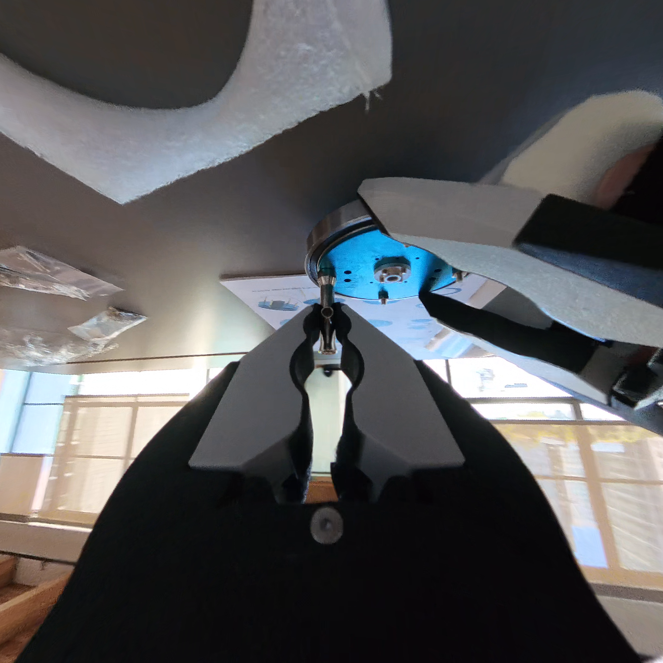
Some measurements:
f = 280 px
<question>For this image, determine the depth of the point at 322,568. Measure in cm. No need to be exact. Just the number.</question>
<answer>5</answer>
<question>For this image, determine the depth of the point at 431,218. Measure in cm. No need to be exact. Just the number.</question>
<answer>9</answer>
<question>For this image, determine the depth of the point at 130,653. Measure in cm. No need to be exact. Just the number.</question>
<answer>4</answer>
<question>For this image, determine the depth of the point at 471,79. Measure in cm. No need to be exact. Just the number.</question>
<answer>9</answer>
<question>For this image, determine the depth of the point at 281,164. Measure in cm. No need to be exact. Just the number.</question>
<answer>11</answer>
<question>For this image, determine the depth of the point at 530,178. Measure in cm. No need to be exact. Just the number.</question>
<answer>8</answer>
